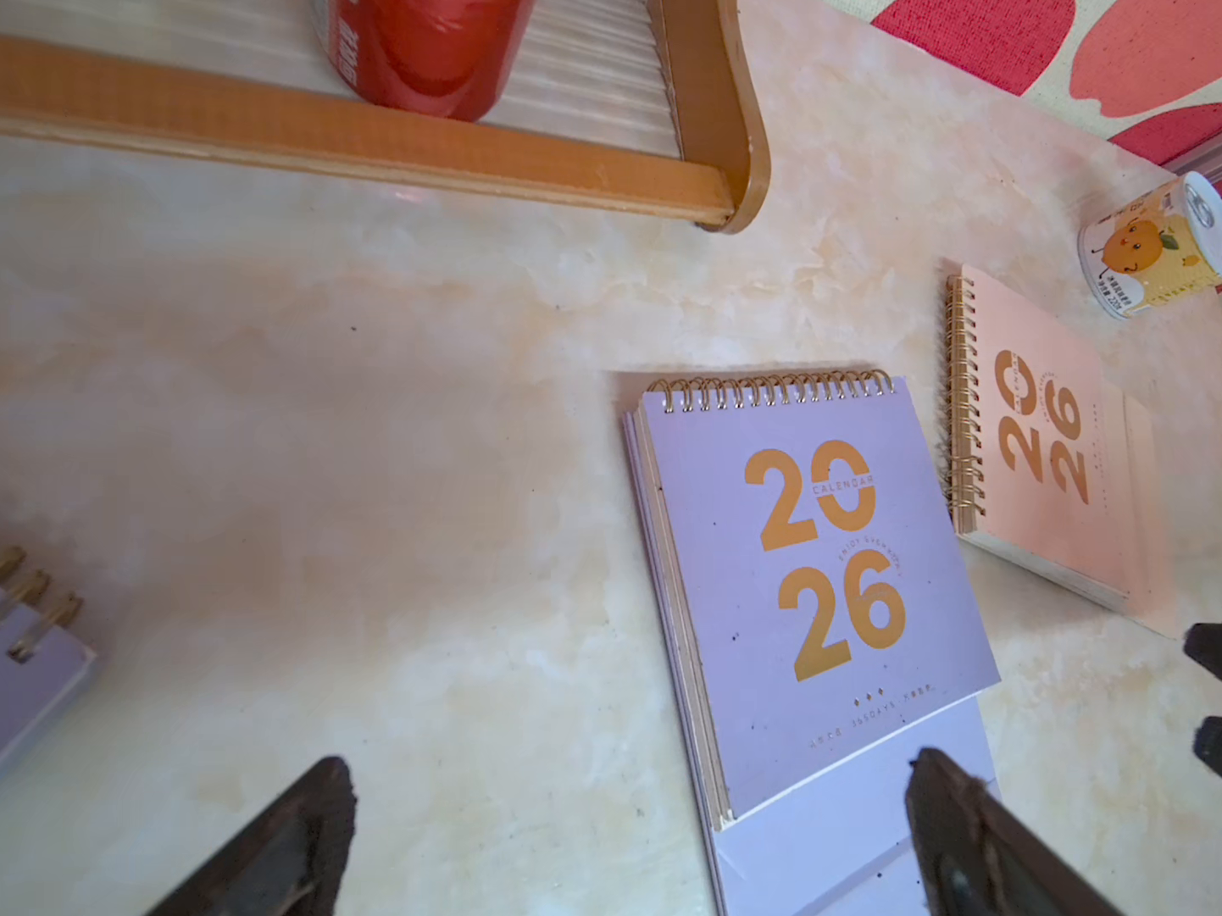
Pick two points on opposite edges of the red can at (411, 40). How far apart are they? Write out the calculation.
Real size ≈ 5.9 cm
Edge pixels: (323, 40), (519, 40)
Size in the image = 519 - 323 = 196 px
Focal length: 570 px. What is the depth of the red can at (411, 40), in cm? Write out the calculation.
Depth = focal length * real size / size in the image = 570 * 5.9 / 196 = 17.2 cm
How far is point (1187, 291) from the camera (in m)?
0.395
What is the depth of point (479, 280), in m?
0.202
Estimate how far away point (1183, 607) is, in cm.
37.7
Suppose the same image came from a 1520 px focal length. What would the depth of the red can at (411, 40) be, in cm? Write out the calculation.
Depth = focal length * real size / size in the image = 1520 * 5.9 / 196 = 45.8 cm
